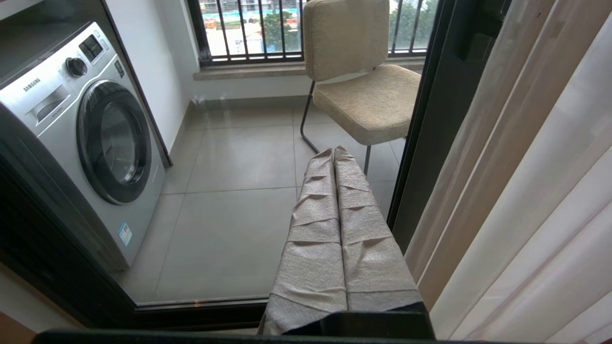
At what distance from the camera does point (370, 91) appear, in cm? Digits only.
161.5
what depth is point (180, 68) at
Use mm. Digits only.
2010
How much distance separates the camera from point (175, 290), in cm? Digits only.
126.1
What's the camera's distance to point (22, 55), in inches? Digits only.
35.5
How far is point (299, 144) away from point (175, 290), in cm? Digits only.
105.2
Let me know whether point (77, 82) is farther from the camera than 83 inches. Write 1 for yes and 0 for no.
0
